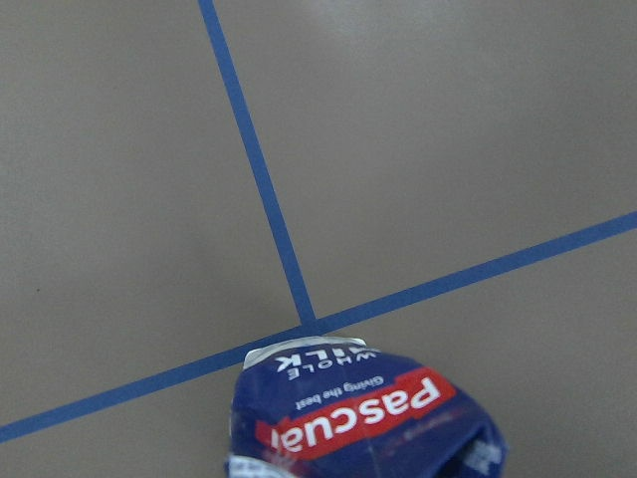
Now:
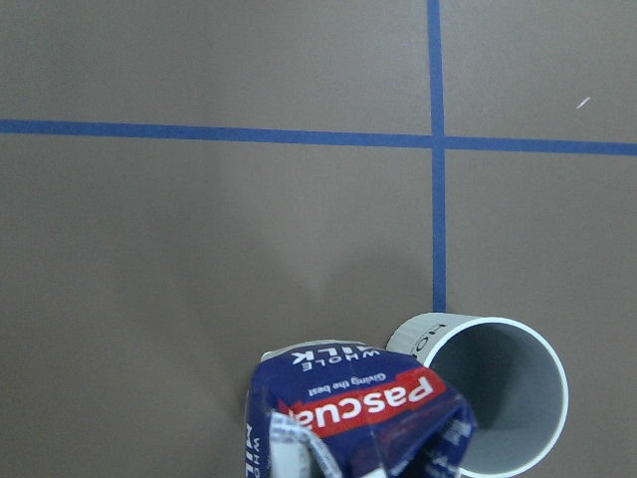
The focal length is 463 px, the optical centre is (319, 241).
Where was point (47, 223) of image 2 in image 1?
[526, 376]
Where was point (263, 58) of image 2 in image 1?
out of view
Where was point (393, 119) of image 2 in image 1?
out of view
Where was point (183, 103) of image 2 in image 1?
[606, 192]
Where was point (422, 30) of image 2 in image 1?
out of view
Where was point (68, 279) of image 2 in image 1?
[575, 430]
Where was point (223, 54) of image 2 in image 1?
[622, 124]
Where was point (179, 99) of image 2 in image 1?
[600, 190]
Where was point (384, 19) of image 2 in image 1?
out of view
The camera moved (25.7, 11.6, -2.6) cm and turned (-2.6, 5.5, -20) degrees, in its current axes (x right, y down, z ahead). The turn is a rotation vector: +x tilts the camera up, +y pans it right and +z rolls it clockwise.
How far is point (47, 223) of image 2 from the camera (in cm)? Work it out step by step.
In image 1: (526, 376)
Lens distortion: small
With the camera's turn undone = (526, 376) rotated by (2.6, -5.5, 20) degrees = (421, 402)
Shift in x = 421 - 47 = 374 px
Pixels from centre = 421 - 319 = 102 px
Depth = (focal length × move right - pixels from centre × move ahead) / shift = (463 × 25.7 - 102 × (-2.6)) / 374 = (11899.1 - (-265.2)) / 374 = 12164.3 / 374 = 32.5 cm
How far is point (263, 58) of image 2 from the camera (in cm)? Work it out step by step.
In image 1: out of view, so can't triangulate
Depth ≈ 34.6 cm
